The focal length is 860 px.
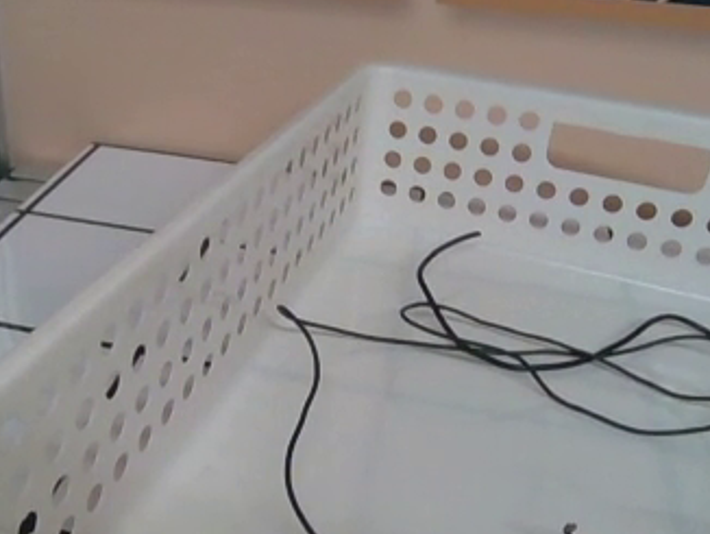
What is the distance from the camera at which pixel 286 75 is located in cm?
48.8

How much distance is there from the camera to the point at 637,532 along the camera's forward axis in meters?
0.280

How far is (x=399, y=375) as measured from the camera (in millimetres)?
338

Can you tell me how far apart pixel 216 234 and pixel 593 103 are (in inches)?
7.96

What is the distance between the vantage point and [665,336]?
38.5 cm

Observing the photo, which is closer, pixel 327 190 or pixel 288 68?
pixel 327 190

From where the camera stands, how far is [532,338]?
1.219 feet

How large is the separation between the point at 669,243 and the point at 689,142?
0.150ft

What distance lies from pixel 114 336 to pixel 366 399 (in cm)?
12.1

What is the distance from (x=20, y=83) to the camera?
1.667 feet

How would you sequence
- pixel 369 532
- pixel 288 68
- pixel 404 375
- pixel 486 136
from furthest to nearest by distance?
pixel 288 68, pixel 486 136, pixel 404 375, pixel 369 532

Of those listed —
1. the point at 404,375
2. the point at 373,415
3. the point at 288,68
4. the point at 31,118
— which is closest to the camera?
the point at 373,415

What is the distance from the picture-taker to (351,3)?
1.531ft

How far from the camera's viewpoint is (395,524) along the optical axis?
26.9 cm

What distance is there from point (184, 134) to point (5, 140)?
11.7 cm

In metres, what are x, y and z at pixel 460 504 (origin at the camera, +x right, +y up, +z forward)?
(0.034, -0.077, 0.281)

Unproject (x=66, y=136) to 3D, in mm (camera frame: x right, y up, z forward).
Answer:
(-179, 81, 521)

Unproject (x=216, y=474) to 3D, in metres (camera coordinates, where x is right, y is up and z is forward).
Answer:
(-0.046, -0.068, 0.278)

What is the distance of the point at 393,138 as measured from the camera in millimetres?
434

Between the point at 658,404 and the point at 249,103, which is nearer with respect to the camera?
the point at 658,404

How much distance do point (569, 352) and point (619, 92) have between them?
171 mm

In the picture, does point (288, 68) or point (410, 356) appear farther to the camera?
point (288, 68)

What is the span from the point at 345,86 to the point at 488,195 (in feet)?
0.295
